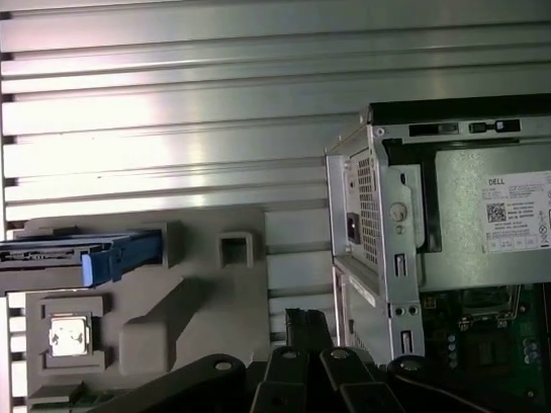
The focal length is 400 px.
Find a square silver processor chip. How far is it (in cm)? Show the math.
Location: (70, 334)
Opposite edges: (49, 336), (89, 336)
Apparent size = 89 − 49 = 40 px
Real size ≈ 3.4 cm
Distance from the camera = focal length × real size ÷ apparent size = 400 × 3.4 ÷ 40 = 34.0 cm
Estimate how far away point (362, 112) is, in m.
0.22
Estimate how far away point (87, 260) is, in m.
0.20
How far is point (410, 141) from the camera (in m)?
0.21
